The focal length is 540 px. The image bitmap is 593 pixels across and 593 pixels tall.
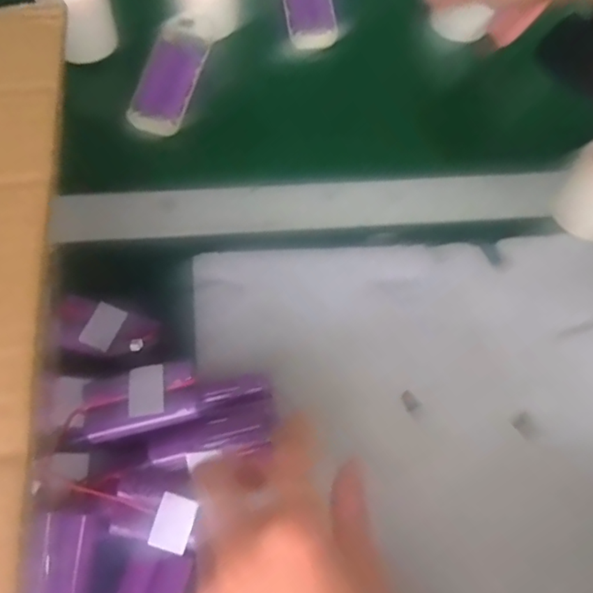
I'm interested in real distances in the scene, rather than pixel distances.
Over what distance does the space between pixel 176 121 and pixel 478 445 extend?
1.076 feet

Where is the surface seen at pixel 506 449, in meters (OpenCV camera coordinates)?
(0.134, 0.099, 0.347)

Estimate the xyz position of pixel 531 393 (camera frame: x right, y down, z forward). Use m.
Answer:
(0.156, 0.066, 0.366)

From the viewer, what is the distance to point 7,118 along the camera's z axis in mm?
212

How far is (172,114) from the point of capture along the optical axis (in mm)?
439

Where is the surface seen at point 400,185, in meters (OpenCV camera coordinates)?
(0.080, -0.085, 0.430)

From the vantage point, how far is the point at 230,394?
31.4cm

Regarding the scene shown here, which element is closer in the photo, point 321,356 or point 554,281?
point 321,356

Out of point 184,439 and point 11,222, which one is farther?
point 184,439

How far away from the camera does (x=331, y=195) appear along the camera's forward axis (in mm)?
424

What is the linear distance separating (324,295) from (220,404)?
0.11 m

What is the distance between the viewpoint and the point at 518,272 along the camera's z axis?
1.309 feet

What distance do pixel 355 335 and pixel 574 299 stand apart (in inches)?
6.30

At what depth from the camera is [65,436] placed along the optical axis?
0.30 meters

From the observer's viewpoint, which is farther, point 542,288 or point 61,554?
point 542,288

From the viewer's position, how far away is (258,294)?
0.36m

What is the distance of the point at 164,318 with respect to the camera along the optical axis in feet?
1.14

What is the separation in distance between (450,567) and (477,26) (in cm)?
46.1

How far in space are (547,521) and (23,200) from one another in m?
0.33

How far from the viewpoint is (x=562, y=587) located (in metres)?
0.30

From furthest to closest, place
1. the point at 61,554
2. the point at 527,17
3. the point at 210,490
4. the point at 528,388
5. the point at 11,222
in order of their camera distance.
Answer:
the point at 527,17 > the point at 528,388 > the point at 61,554 > the point at 210,490 > the point at 11,222

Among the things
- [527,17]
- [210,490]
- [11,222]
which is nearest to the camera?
[11,222]

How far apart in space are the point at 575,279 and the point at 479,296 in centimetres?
7.1
